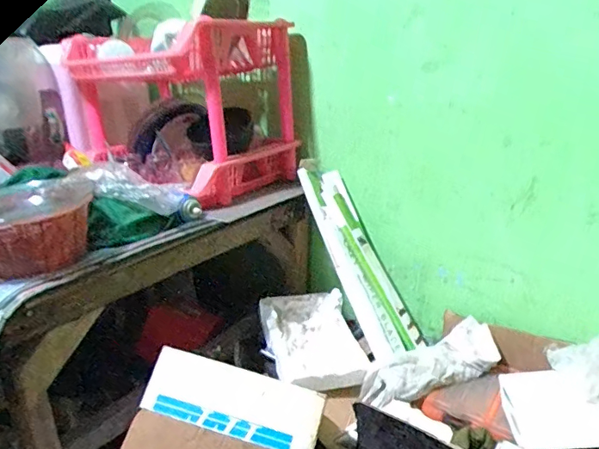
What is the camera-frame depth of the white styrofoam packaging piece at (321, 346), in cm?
103.8
